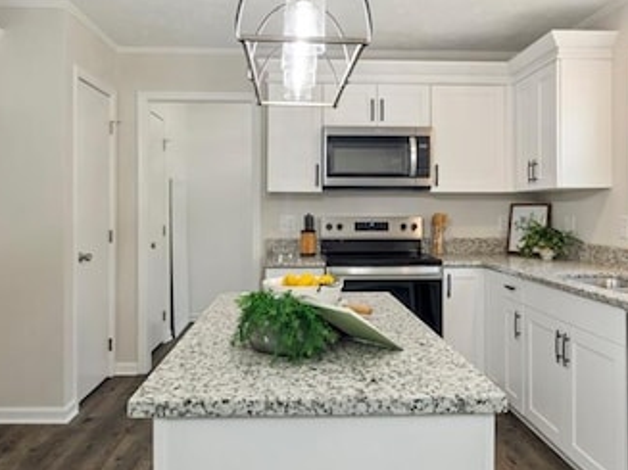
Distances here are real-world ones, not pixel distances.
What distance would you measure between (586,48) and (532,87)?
0.43m

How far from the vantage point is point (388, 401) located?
1115 mm

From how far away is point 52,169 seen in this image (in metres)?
3.30

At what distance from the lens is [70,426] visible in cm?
333

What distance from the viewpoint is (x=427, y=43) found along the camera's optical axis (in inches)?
159

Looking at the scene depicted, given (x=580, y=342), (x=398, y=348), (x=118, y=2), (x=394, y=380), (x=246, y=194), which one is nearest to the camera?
(x=394, y=380)

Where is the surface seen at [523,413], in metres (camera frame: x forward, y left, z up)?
(3.29, -1.20, -1.01)

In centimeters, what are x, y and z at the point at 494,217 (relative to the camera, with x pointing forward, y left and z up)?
(435, -139, 14)

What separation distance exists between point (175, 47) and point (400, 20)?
1673mm

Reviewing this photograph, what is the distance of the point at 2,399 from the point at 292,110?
254 centimetres

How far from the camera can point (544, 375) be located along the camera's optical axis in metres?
2.96

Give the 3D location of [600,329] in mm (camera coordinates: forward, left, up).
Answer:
(2366, -1185, -386)

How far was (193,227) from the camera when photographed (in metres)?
5.87

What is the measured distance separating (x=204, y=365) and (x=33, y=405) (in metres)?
2.54

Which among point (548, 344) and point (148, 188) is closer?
point (548, 344)

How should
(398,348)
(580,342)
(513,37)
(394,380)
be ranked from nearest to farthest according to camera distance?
(394,380) → (398,348) → (580,342) → (513,37)

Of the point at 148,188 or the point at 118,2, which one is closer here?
the point at 118,2

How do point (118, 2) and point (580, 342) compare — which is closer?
point (580, 342)

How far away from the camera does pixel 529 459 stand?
9.45ft

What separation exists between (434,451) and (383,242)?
3130 millimetres

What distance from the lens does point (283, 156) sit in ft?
13.0

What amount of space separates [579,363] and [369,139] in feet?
6.56

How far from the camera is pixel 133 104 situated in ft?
13.7
